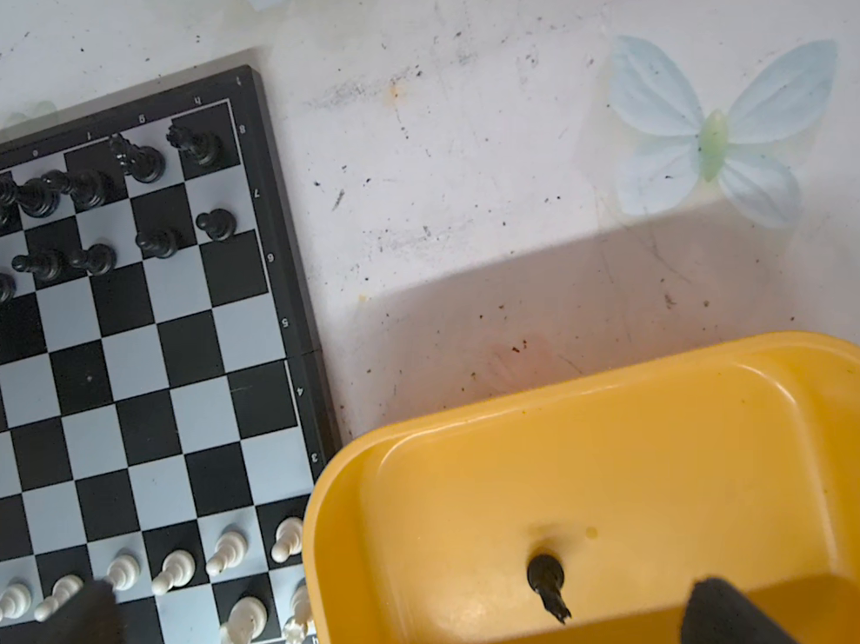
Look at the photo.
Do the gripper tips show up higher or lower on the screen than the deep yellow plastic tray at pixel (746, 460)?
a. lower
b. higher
a.

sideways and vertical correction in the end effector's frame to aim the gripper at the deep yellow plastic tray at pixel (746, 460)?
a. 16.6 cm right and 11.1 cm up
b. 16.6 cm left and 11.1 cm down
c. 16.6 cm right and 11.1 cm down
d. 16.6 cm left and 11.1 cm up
c.

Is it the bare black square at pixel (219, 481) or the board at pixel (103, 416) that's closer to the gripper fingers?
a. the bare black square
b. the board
a.

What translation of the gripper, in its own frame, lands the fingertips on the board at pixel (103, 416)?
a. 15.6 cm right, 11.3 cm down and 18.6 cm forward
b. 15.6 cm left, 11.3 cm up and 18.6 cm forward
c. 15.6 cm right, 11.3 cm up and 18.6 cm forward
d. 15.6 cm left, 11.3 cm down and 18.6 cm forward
d.

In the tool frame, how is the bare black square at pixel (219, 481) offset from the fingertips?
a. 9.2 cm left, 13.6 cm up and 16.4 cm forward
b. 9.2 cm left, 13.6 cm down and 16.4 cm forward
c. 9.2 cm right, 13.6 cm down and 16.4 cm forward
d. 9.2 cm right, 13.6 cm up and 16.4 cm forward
b.

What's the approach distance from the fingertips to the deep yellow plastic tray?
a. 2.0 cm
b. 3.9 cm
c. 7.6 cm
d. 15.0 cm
d.

